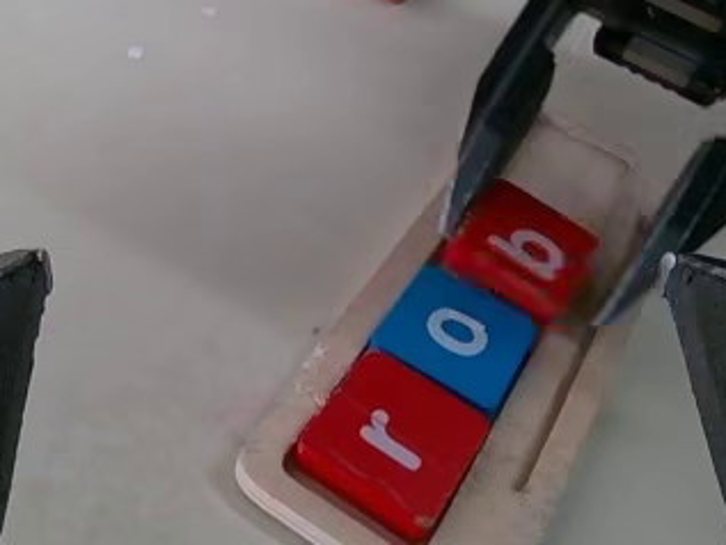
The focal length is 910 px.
Let's figure out how wide the blue block @ (450, 330) is. Measure in millimetres.
=> roughly 31 mm
What's the distance to the blue block @ (450, 330) from the camera position? Measure in millimetres.
=> roughly 205 mm
